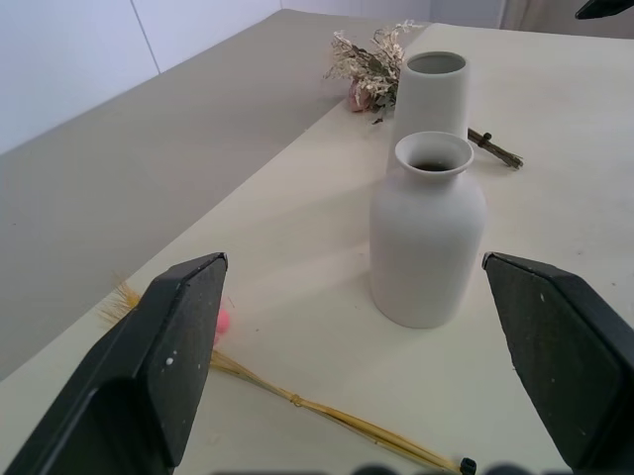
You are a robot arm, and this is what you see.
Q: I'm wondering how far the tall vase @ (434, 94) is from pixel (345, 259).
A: ~16.2 centimeters
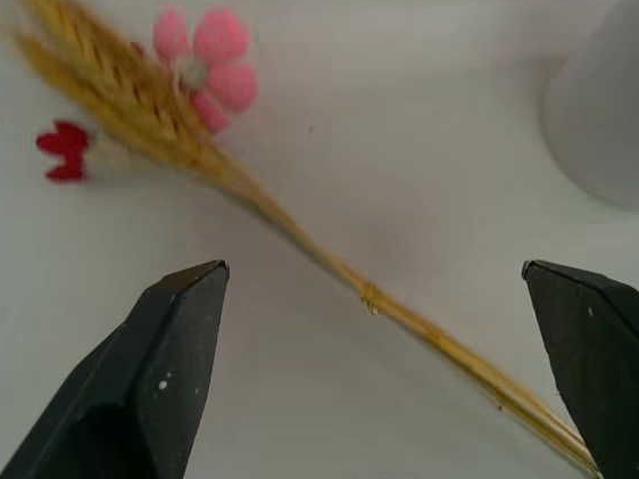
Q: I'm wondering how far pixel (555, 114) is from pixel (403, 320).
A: ~10.8 centimeters
